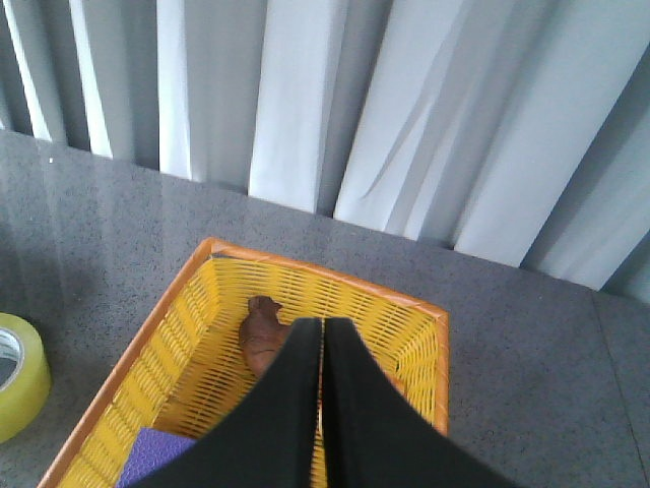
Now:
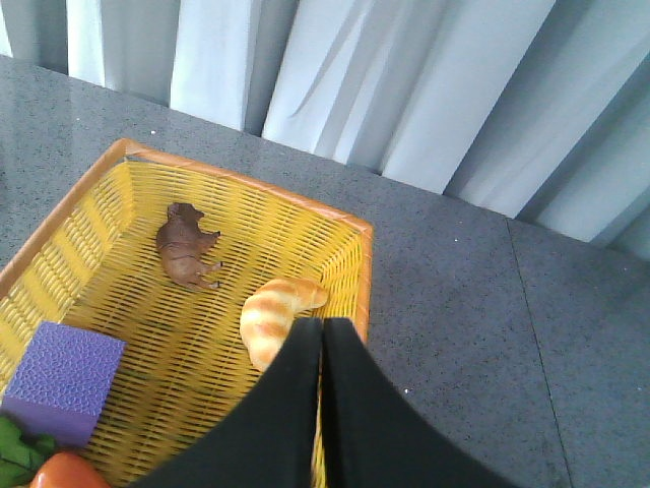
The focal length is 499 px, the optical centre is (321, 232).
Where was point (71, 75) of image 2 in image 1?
[162, 171]
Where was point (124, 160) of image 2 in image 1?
[210, 257]
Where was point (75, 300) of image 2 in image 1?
[167, 397]
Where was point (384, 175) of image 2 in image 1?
[456, 249]
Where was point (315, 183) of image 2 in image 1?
[387, 263]
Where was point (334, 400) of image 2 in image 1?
on the gripper
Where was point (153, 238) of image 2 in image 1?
[236, 330]
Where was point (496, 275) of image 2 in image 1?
[583, 356]
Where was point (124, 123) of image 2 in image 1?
[208, 214]
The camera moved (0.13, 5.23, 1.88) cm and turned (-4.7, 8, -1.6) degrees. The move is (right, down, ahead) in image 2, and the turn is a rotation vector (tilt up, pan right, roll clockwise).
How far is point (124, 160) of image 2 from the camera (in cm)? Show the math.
Same point in image 1: (210, 257)
Lens distortion: small
Without the rotation = (210, 257) rotated by (4.7, -8, 1.6) degrees = (134, 212)
Parallax in y = 212 - 160 = 52 px
Pixels from centre = 212 - 232 = -20 px
Depth = (focal length × move down - pixels from centre × move ahead) / parallax = (499 × 5.23 - (-20) × 1.88) / 52 = (2609.77 - (-37.6)) / 52 = 2647.37 / 52 = 50.9 cm
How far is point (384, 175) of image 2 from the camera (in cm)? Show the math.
Same point in image 1: (456, 249)
Lens distortion: small
Without the rotation = (456, 249) rotated by (4.7, -8, 1.6) degrees = (384, 211)
Parallax in y = 211 - 175 = 36 px
Pixels from centre = 211 - 232 = -21 px
Depth = (focal length × move down - pixels from centre × move ahead) / parallax = (499 × 5.23 - (-21) × 1.88) / 36 = (2609.77 - (-39.48)) / 36 = 2649.25 / 36 = 73.6 cm
